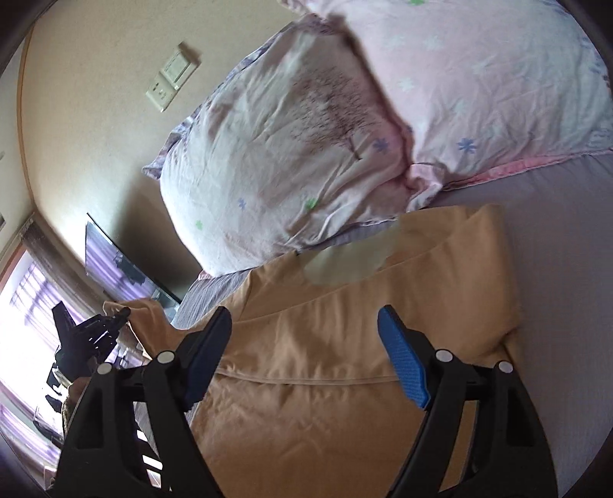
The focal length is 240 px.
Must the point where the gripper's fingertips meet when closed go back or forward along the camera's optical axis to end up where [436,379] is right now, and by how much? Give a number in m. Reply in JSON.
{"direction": "back", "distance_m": 0.066}

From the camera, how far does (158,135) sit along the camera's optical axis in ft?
1.61

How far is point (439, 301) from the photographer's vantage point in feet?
0.63

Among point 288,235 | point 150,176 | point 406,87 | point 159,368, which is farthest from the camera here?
point 150,176

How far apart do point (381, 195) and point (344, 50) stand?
0.22 metres

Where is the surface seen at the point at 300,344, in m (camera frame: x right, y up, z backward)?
(-0.007, -0.111, -0.263)

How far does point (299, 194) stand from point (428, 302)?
0.740 ft

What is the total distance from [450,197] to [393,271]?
14.4 cm

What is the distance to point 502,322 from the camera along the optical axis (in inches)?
5.07

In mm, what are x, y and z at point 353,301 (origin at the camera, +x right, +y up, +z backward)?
(55, -59, -263)

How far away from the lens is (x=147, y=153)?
0.54 meters

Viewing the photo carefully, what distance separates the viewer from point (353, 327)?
0.24 metres

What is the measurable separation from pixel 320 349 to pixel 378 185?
0.22m

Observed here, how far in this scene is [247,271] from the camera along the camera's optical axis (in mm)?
482

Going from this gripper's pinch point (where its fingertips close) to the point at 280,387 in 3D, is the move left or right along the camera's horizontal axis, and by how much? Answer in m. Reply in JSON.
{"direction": "left", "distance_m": 0.030}

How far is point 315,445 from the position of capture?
0.16m

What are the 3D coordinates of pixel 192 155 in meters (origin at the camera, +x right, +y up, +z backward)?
(-0.202, 0.169, -0.360)

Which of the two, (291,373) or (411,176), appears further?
(411,176)

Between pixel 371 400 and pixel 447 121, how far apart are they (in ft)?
1.00

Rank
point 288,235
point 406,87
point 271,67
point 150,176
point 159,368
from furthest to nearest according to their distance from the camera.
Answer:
1. point 150,176
2. point 288,235
3. point 271,67
4. point 406,87
5. point 159,368

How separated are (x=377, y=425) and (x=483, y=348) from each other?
105 millimetres

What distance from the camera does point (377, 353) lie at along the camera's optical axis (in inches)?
7.81

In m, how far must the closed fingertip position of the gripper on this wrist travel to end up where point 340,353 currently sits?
0.12

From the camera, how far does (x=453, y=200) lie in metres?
0.27

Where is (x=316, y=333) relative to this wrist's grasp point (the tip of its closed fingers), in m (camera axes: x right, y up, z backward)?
(0.011, -0.060, -0.132)

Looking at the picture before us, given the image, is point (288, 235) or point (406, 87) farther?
point (288, 235)

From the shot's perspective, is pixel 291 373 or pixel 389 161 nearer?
pixel 291 373
